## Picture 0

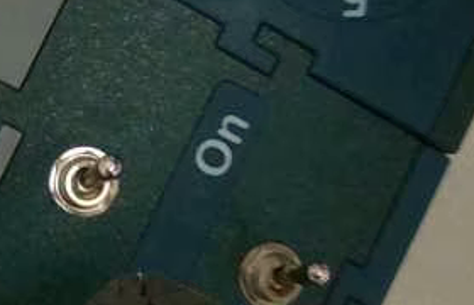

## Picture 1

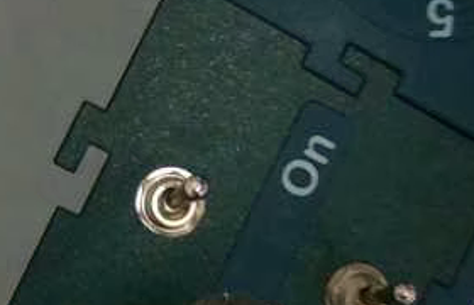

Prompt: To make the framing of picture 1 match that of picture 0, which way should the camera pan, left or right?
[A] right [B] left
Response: [A] right

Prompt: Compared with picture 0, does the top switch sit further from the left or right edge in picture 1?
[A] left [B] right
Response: [A] left

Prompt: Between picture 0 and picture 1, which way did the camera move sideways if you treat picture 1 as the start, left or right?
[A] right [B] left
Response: [A] right

